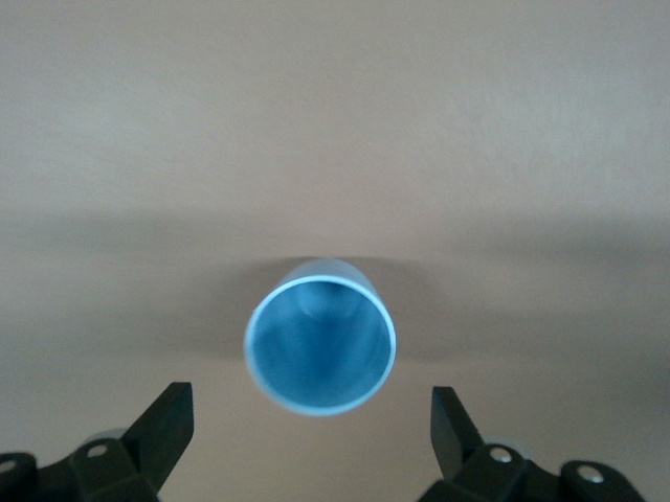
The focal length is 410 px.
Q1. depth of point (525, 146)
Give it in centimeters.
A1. Point (525, 146) has a depth from the camera of 28.5 centimeters.

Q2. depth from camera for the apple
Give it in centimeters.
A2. I don't see an apple.

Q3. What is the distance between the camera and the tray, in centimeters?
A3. I can't find the tray in this picture.

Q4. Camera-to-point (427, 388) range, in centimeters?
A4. Looking through the camera, point (427, 388) is about 32.3 centimeters away.

